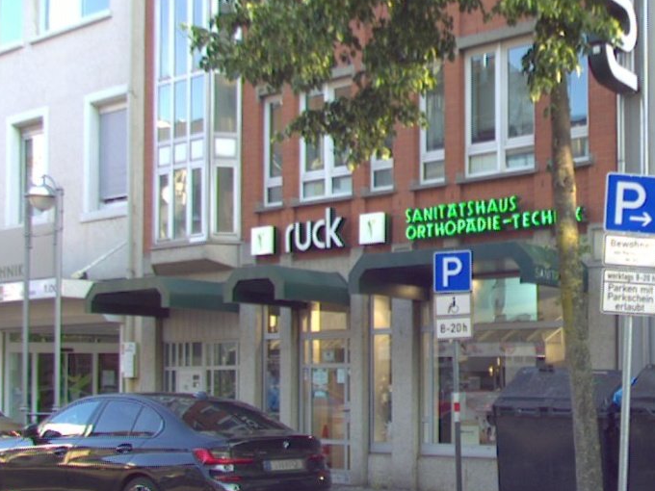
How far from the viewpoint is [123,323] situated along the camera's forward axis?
17.1m

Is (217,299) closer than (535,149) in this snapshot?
No

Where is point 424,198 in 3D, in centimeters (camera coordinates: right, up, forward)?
(132, 61, 1300)

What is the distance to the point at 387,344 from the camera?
13.7m

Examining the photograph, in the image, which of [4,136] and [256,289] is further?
[4,136]

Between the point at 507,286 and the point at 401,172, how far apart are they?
3744 millimetres

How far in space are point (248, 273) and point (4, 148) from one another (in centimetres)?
896

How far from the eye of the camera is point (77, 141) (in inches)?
729

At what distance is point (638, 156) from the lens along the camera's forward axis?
1095 centimetres

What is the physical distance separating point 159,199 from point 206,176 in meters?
1.21

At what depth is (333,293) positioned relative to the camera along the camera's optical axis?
43.8 feet

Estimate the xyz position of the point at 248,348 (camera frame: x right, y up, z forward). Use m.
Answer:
(-1.16, -1.53, 14.85)

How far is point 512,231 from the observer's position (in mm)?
11964

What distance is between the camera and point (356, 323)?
13.5 m

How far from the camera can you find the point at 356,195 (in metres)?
13.7

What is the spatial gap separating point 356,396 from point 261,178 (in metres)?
3.80

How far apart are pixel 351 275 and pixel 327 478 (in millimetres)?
4573

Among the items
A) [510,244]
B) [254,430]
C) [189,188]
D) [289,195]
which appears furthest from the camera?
[189,188]

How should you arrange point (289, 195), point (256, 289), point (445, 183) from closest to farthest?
1. point (445, 183)
2. point (256, 289)
3. point (289, 195)

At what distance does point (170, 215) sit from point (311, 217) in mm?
2701

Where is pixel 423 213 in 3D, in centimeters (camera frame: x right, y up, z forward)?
(128, 41, 1267)

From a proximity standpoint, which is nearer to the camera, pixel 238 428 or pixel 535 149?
pixel 238 428

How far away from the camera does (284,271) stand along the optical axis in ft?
42.4
